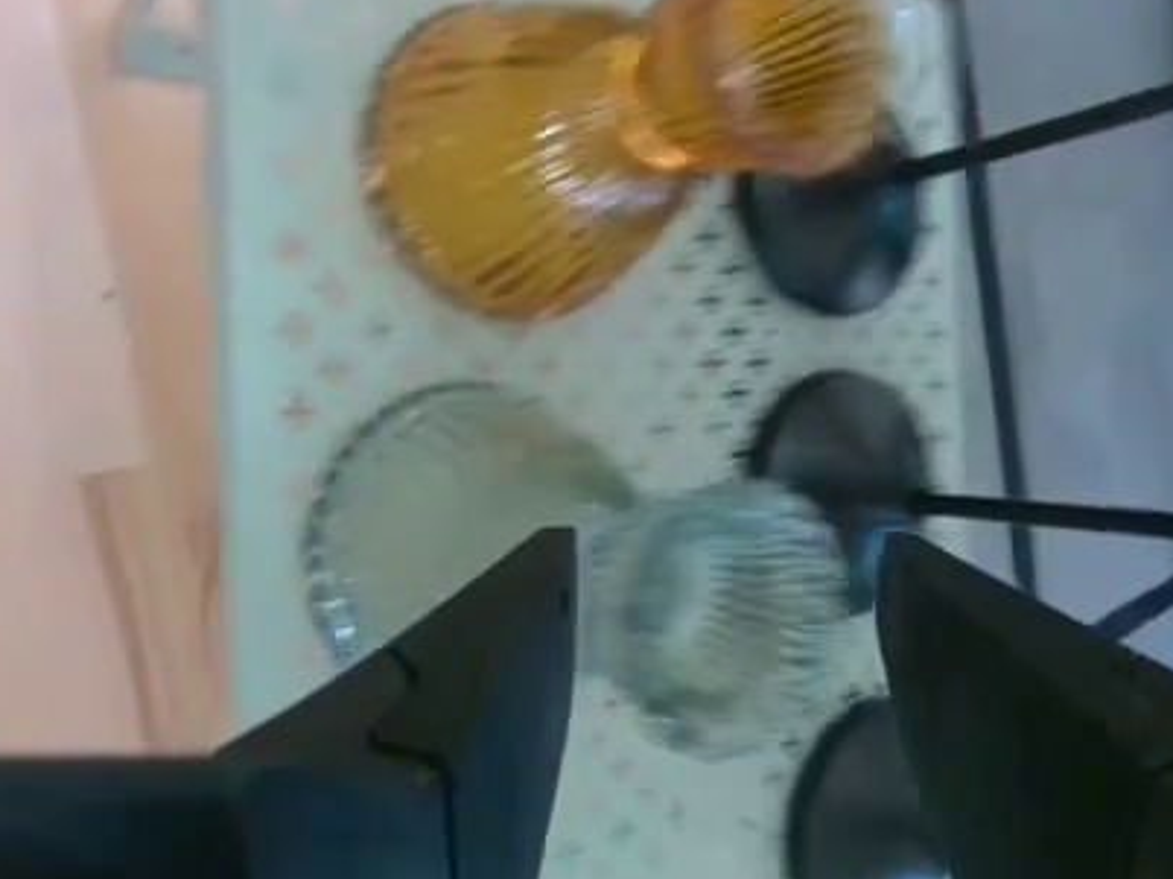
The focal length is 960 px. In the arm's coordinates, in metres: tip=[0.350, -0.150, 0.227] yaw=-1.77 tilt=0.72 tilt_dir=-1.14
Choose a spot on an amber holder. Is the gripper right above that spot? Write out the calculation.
Amber holder: pixel (614, 112)
Where the gripper would land: (404, 518)
Gap right in the image: about 0.020 m
Gap up in the image: about 0.073 m
Image right, in the arm's axes = (cos(yaw), sin(yaw)) = (cos(-1.77), sin(-1.77)) = (-0.198, -0.980)
Image up, in the arm's axes = (-sin(yaw), cos(yaw)) = (0.980, -0.198)
Move = gap right * image right + gap up * image up = 0.020 * (-0.198, -0.980) + 0.073 * (0.980, -0.198) = (0.068, -0.034) m
Goal = tip + move = (0.350, -0.150) + (0.068, -0.034) = (0.418, -0.184) m
Length of the move = sqrt(0.068^2 + (-0.034)^2) = 0.076 m
Lined up (within 0.02 m)? 0.076 >= 0.02, so no
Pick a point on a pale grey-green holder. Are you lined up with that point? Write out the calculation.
Pale grey-green holder: pixel (713, 617)
Where the gripper would land: (404, 518)
Gap right in the image: about 0.025 m
Gap up in the image: about -0.012 m
Image right, in the arm's axes = (cos(yaw), sin(yaw)) = (cos(-1.77), sin(-1.77)) = (-0.198, -0.980)
Image up, in the arm's axes = (-sin(yaw), cos(yaw)) = (0.980, -0.198)
Move = gap right * image right + gap up * image up = 0.025 * (-0.198, -0.980) + (-0.012) * (0.980, -0.198) = (-0.017, -0.022) m
Goal = tip + move = (0.350, -0.150) + (-0.017, -0.022) = (0.333, -0.172) m
Length of the move = sqrt((-0.017)^2 + (-0.022)^2) = 0.028 m
Lined up (within 0.02 m)? 0.028 >= 0.02, so no
